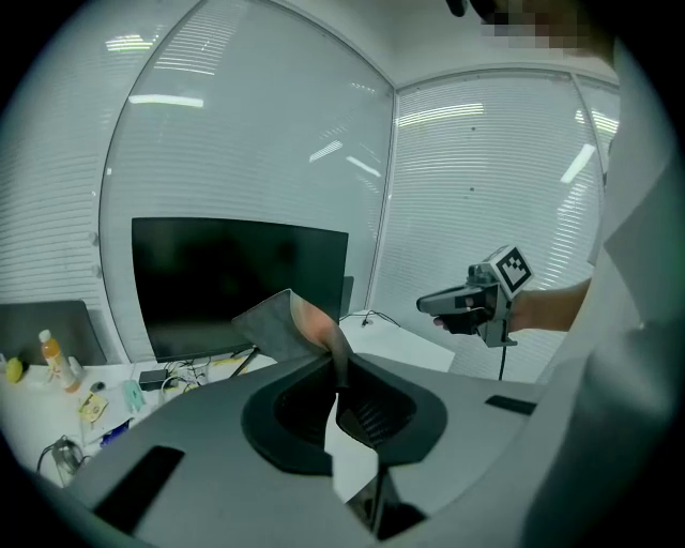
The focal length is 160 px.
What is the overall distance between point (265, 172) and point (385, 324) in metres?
0.923

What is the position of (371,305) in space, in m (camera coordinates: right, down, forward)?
(0.214, 0.219, 1.078)

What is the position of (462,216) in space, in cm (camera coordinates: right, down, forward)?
(58.3, -27.2, 64.0)

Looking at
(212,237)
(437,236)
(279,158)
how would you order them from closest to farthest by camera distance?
(212,237)
(279,158)
(437,236)

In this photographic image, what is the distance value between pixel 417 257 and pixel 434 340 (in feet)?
1.535

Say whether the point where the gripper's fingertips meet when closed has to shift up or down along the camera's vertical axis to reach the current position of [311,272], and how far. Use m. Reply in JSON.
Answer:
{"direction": "up", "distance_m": 0.057}

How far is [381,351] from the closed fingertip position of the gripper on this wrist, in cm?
63.2

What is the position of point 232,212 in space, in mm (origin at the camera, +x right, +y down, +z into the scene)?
(-348, -198, 448)

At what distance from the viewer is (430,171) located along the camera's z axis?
0.726m

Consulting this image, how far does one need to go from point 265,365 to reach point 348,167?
907mm

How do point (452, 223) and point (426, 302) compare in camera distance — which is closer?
point (426, 302)

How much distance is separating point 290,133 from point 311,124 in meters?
0.116

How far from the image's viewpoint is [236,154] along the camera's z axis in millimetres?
396

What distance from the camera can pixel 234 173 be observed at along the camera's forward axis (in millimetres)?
415

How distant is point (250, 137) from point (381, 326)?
1027mm

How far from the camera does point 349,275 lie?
893 mm

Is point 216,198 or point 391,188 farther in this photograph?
point 391,188

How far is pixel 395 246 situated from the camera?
0.933 m

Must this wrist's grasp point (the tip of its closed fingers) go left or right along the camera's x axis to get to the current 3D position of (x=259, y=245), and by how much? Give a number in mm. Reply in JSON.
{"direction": "left", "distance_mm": 213}

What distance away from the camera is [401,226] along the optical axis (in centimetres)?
89.1

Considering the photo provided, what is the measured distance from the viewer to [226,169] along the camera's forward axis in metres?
0.394

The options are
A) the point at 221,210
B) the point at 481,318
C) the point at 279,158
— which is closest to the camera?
the point at 481,318

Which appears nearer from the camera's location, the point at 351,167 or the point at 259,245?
the point at 259,245

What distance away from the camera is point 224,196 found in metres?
0.416

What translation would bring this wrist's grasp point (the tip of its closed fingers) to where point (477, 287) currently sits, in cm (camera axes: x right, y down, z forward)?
(24.0, -2.8, 13.0)

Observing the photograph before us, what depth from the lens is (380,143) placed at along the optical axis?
805mm

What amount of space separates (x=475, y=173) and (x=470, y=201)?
0.474ft
